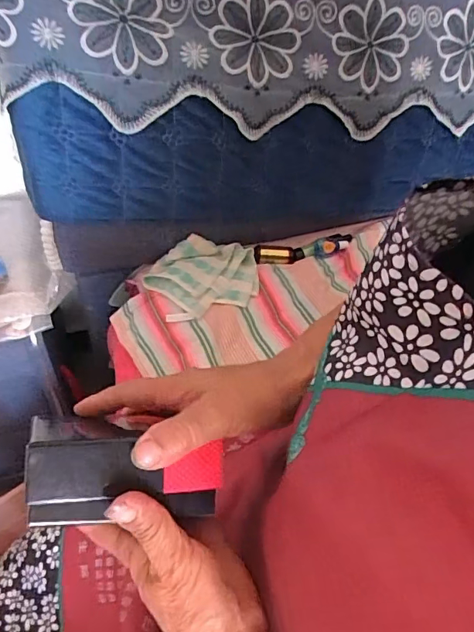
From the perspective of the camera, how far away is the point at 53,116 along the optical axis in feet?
1.763

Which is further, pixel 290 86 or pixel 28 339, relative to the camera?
pixel 28 339

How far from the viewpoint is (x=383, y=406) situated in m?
0.200

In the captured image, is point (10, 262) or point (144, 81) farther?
point (10, 262)

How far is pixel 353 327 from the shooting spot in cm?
24.5

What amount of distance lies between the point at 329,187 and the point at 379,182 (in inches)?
3.25

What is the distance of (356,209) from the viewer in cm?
74.4

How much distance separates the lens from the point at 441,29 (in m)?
0.625

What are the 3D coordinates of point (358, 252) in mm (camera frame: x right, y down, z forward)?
(186, -97, 727)

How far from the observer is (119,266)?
71.4cm

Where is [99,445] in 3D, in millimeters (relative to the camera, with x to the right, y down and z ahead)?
(-75, 70, 247)

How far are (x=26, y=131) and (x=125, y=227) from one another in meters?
0.163

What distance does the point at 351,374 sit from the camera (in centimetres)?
23.4

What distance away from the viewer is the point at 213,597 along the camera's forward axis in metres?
0.236

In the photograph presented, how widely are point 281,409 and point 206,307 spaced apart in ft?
1.238

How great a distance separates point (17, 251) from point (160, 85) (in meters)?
0.394

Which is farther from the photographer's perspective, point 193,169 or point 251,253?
point 251,253

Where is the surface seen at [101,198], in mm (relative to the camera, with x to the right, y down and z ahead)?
(-176, -152, 598)

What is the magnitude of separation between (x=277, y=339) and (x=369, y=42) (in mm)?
395

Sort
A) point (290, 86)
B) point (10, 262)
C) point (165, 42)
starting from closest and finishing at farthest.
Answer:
point (165, 42) → point (290, 86) → point (10, 262)

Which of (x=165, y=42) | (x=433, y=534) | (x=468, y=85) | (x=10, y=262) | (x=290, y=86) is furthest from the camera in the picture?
(x=10, y=262)

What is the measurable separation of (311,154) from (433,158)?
0.209 meters

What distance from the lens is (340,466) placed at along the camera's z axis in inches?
7.74
